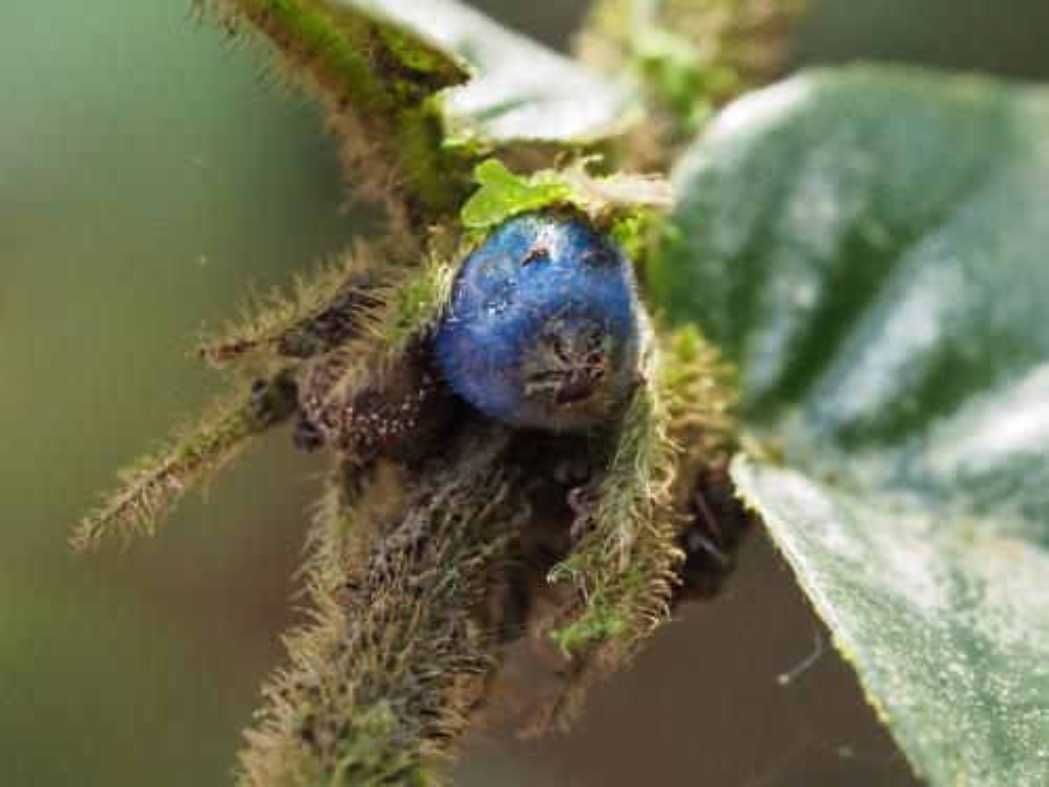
Input: What's the range from the camera to the surface at (450,122)? Tell me briefly.
Output: It's 88 mm away.
Input: For my depth test, please say which of the surface at (901,454) and the ripe blue fruit @ (544,326) is the farther object. Tell me briefly.
Output: That would be the surface at (901,454).
Input: Judging from the image, how far is the ripe blue fruit @ (544,326) from the hairy stem @ (185,462)? Tell me briefly.
Output: My estimate is 15 mm.
Input: depth of the hairy stem @ (185,462)
Tell me briefly.
Output: Its depth is about 84 mm.
Input: What is the Euclidean distance between the surface at (450,122) and the surface at (401,332)? Tell me briefly.
Output: About 10 mm.
Input: In three-dimensional space, how far apart are the surface at (596,328) and the surface at (901,454)? Tell me briefly.
Output: approx 31 mm
